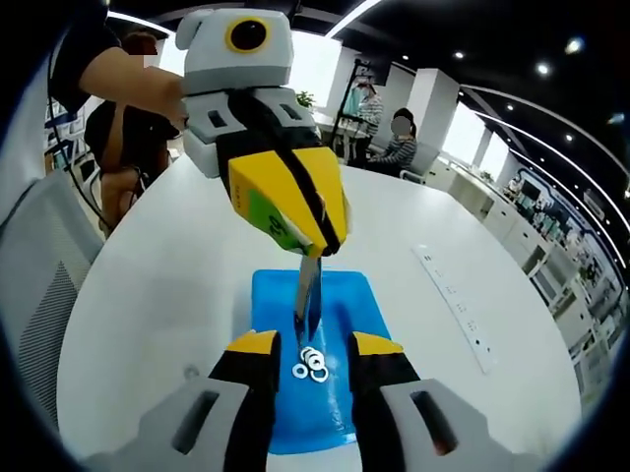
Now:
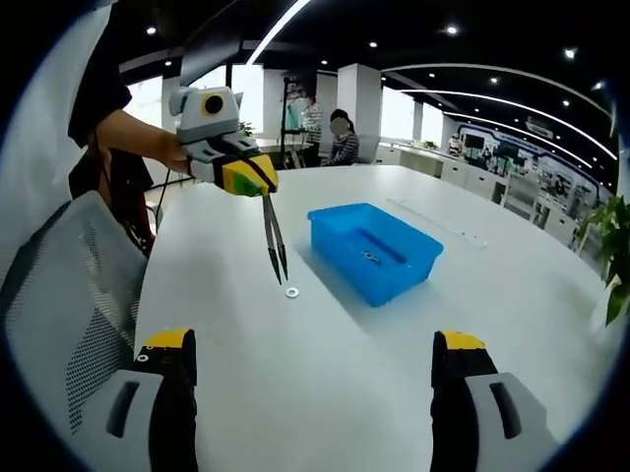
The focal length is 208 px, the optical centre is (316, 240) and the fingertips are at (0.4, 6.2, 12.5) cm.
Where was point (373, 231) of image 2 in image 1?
[354, 317]
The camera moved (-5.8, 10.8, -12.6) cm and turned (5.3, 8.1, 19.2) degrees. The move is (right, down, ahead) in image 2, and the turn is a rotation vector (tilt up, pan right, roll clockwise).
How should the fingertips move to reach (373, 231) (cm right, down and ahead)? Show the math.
Same point in image 1: (354, 317)
Lens distortion: small
Without the rotation = (354, 317) rotated by (-5.3, -8.1, -19.2) degrees = (352, 325)
Parallax in y = 325 − 231 = 94 px
Pixels from centre = 325 − 240 = 85 px
Depth = (focal length × move down − pixels from centre × move ahead) / parallax = (208 × 10.8 − 85 × (-12.6)) / 94 = (2246.4 − (-1071)) / 94 = 3317.4 / 94 = 35.3 cm
Right of the camera ≈ 10.0 cm
Down from the camera ≈ -1.5 cm
Offset = (right, down, depth) − fingertips = (10.0, -1.5, 35.3) − (0.4, 6.2, 12.5) = (9.6, -7.7, 22.8) cm
Between the fingers? no
